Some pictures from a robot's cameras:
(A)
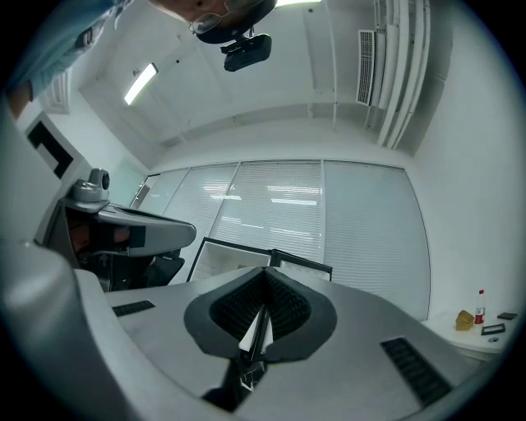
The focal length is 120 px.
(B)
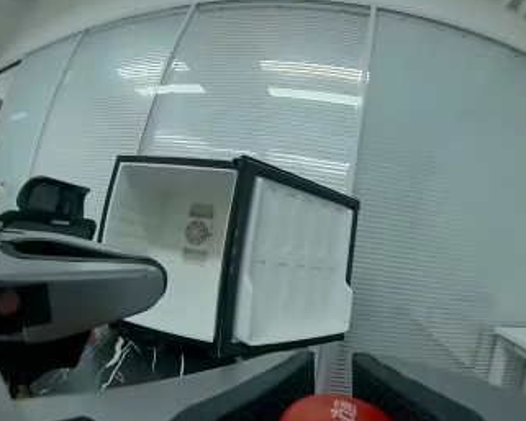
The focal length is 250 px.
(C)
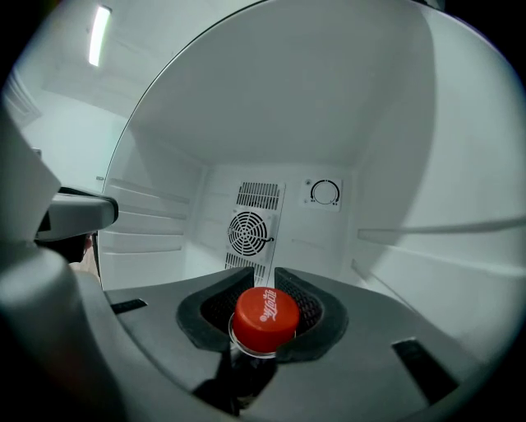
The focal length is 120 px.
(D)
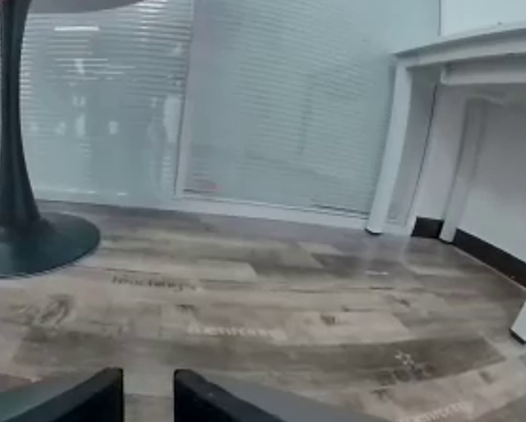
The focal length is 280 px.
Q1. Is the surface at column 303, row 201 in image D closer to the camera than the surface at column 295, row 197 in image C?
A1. Nope

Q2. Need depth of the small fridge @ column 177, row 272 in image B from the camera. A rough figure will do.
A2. 85 cm

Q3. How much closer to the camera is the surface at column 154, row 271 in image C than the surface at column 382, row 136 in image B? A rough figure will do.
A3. 77 cm

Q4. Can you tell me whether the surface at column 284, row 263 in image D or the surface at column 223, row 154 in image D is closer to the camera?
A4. The surface at column 284, row 263 in image D

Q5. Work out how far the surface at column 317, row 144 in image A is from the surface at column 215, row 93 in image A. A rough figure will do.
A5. 207 cm

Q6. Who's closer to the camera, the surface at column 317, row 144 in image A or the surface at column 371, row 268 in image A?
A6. The surface at column 371, row 268 in image A

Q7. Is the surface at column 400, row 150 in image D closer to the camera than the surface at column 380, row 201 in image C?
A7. Nope

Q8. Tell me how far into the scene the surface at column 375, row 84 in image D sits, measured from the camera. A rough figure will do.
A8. 119 cm

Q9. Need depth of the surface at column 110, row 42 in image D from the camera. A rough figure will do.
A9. 83 cm

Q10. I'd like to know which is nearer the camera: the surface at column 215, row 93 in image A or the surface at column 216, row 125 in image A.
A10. The surface at column 215, row 93 in image A

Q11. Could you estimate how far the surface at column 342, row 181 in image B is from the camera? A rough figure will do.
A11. 105 cm

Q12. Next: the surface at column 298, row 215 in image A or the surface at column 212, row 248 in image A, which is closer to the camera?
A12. The surface at column 212, row 248 in image A

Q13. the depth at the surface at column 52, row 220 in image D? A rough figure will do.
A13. 63 cm

